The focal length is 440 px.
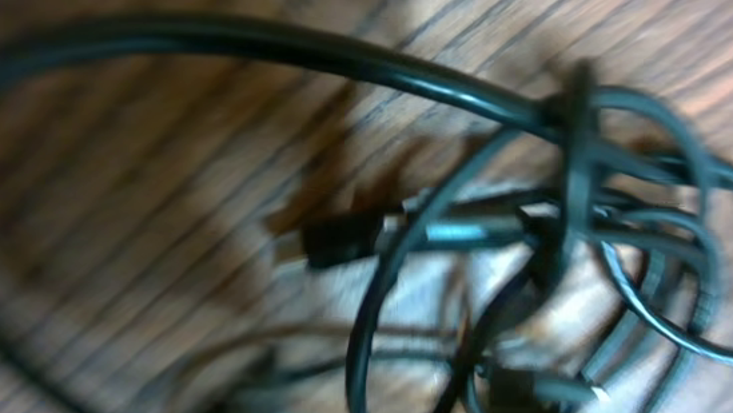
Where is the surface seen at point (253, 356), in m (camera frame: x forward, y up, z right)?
(0.113, -0.039, -0.029)

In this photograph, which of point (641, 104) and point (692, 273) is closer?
point (641, 104)

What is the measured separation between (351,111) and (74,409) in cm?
9.8

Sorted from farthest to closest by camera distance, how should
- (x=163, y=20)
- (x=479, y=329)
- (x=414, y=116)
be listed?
(x=479, y=329), (x=414, y=116), (x=163, y=20)

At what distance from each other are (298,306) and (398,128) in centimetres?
5.0

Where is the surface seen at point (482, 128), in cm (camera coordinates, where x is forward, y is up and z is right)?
(9.5, 1.7, 2.6)

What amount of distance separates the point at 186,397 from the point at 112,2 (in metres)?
0.093

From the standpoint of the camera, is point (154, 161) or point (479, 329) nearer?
point (154, 161)

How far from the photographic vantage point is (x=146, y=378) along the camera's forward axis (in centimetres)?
10.9

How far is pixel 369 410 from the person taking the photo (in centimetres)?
13.3

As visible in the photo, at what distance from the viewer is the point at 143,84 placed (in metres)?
0.078

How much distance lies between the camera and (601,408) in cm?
16.1

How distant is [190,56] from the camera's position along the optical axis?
7.7cm

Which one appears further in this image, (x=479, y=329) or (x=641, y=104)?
(x=479, y=329)

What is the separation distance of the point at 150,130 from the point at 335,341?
6.8 centimetres

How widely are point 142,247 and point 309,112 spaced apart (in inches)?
1.77

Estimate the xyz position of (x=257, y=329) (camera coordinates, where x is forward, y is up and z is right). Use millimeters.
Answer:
(109, -31, -27)

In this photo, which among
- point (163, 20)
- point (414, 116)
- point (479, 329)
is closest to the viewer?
point (163, 20)

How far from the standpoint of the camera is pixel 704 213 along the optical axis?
4.12 inches

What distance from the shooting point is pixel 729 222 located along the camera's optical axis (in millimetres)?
126

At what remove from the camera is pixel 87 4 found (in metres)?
0.071

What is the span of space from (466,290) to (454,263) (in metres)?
0.011

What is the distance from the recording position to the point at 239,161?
88 millimetres
